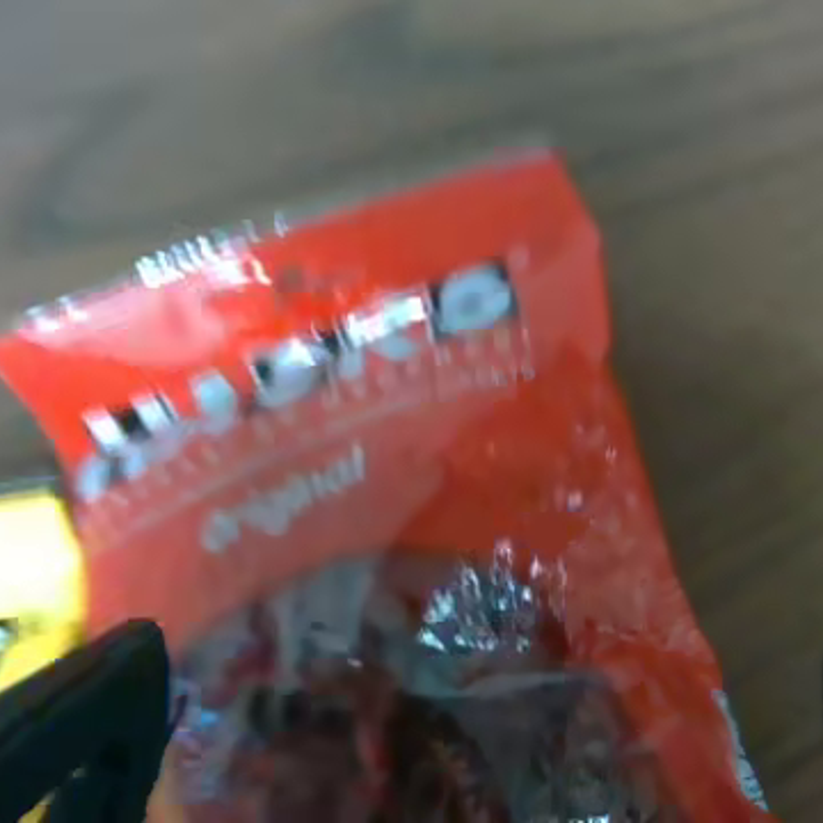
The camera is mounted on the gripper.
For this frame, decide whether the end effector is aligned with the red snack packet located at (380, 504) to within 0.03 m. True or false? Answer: True.
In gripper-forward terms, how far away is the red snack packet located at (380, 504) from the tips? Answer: About 0.024 m.
